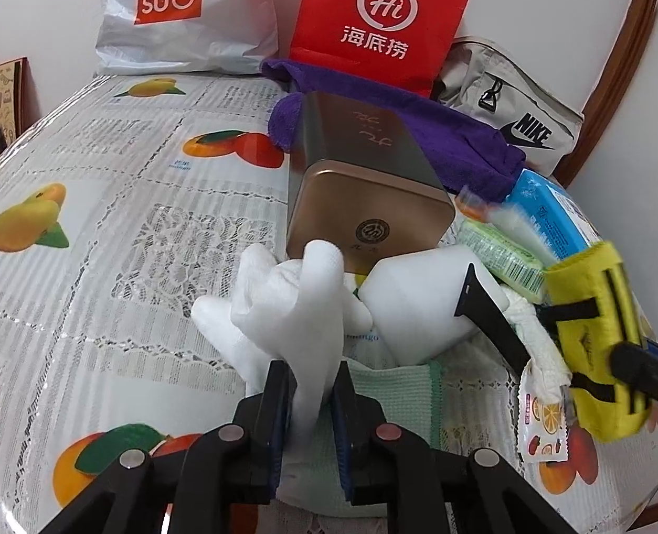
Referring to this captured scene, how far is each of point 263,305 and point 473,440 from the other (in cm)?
13.0

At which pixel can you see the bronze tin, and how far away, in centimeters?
(365, 198), 15.1 centimeters

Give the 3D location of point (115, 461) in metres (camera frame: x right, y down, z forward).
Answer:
(-0.052, 0.047, 0.056)

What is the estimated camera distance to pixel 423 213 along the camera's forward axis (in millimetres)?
160

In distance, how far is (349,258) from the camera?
18.0 centimetres

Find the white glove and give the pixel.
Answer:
[297,303]

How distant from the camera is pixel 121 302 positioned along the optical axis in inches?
5.06

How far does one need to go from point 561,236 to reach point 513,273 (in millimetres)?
109

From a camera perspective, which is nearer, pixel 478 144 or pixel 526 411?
pixel 526 411

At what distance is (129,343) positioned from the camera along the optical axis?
118 millimetres

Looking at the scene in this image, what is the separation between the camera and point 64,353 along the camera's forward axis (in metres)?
0.103

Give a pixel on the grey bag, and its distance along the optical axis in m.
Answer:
[518,119], 0.452 m

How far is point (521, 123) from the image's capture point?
456 mm

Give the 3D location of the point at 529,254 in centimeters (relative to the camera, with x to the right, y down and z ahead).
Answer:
(13.4, -1.0, 18.6)

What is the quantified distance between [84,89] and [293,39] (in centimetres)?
29.7

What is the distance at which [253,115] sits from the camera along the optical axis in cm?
29.1

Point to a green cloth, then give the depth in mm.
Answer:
(392, 397), 122 mm

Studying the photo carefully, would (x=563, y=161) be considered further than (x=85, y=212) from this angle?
Yes

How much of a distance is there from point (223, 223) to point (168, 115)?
170 millimetres

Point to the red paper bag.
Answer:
[381, 14]

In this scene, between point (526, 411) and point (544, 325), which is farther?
point (544, 325)

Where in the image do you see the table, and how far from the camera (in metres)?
[51, 292], 0.117 metres

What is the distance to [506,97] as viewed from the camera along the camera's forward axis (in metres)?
0.435
